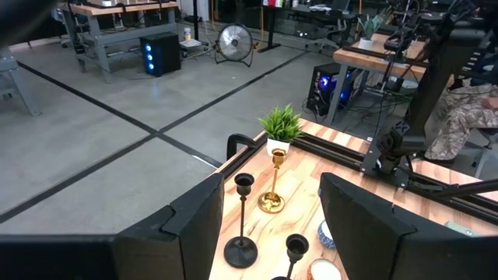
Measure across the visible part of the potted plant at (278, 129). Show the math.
Real size ≈ 9.9 cm
Edges: (266, 133), (298, 125)
Apparent size = √((298 - 266)² + (133 - 125)²) = 33 px
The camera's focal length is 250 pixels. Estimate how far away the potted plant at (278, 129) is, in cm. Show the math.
Distance = focal length · real size / apparent size = 250 · 9.9 / 33 = 75.0 cm
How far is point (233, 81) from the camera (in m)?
3.81
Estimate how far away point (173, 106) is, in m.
3.02
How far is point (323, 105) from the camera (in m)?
2.88
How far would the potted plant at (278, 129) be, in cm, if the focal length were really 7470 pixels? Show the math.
Distance = focal length · real size / apparent size = 7470 · 9.9 / 33 = 2241.0 cm
